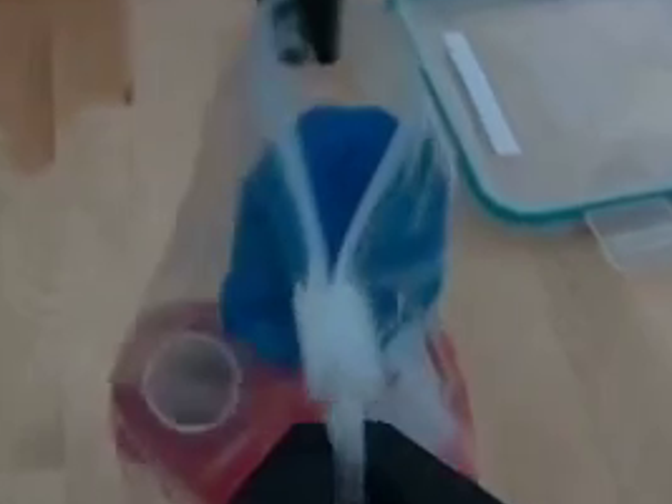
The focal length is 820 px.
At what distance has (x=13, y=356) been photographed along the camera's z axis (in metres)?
0.335

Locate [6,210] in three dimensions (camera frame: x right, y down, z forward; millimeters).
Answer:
(-157, -20, 379)

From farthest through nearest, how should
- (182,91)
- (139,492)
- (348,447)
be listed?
1. (182,91)
2. (139,492)
3. (348,447)

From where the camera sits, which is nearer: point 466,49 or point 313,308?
point 313,308

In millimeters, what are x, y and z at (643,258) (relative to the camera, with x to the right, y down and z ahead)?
(143, 4, 397)

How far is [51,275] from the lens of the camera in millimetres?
360

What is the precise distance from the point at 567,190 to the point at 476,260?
0.065 metres

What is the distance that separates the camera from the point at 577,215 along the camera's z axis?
15.87 inches

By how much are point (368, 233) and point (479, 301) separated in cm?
26.6

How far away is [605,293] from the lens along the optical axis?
385 mm

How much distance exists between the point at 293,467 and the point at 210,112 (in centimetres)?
36.0

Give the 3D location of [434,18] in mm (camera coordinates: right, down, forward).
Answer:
(54, -131, 482)

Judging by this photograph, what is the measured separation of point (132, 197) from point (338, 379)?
30.8 cm

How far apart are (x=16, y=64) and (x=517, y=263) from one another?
0.281m

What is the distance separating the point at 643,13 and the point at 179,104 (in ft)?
0.908

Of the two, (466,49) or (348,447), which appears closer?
(348,447)

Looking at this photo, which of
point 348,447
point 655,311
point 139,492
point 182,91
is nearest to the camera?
point 348,447

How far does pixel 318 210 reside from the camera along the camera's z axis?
11.6 centimetres

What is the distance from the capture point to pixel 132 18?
0.465m

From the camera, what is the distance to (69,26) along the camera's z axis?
0.456 m

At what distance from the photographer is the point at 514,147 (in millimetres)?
428

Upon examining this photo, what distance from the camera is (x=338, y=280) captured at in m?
0.111
